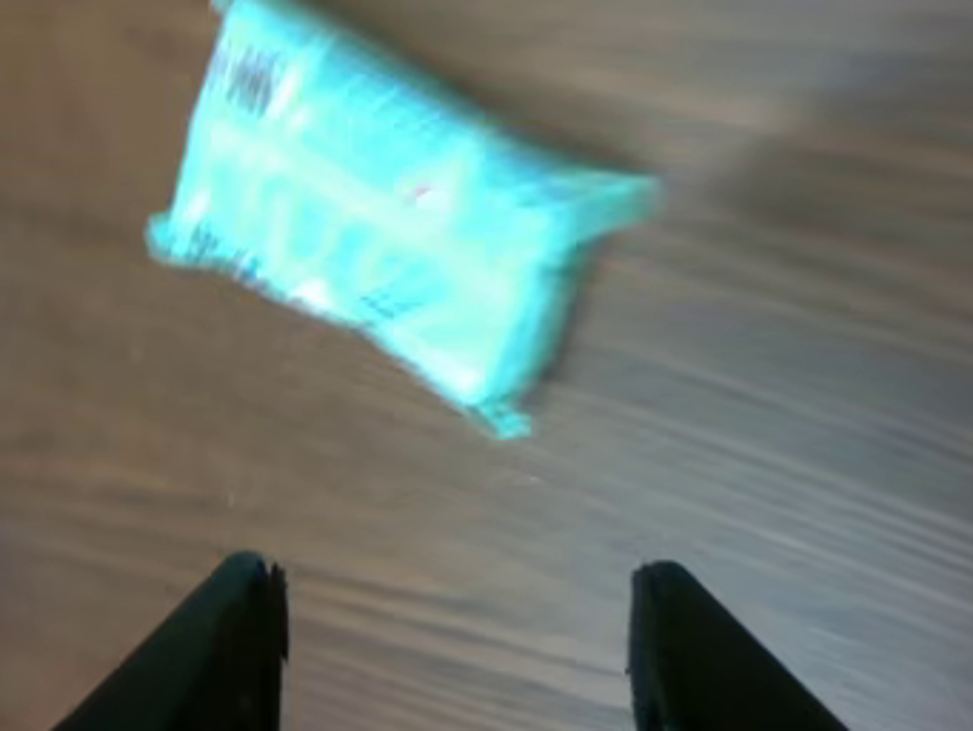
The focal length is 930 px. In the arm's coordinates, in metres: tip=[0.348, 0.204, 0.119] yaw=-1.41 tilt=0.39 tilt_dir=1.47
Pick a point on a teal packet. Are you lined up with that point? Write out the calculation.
Teal packet: pixel (366, 198)
Going straight down, the gripper lands at: (694, 248)
Offset right in the picture: about -0.073 m
Offset up in the picture: about 0.009 m
Picture right, in the arm's axes = (cos(yaw), sin(yaw)) = (cos(-1.41), sin(-1.41)) = (0.160, -0.987)
Picture up, in the arm's axes = (-sin(yaw), cos(yaw)) = (0.987, 0.160)
Move = offset right * picture right + offset up * picture up = -0.073 * (0.160, -0.987) + 0.009 * (0.987, 0.160) = (-0.003, 0.073) m
New position = tip + move = (0.348, 0.204) + (-0.003, 0.073) = (0.345, 0.277) m
Distance to move = sqrt((-0.003)^2 + 0.073^2) = 0.073 m
Lined up (within 0.02 m)? 0.073 >= 0.02, so no
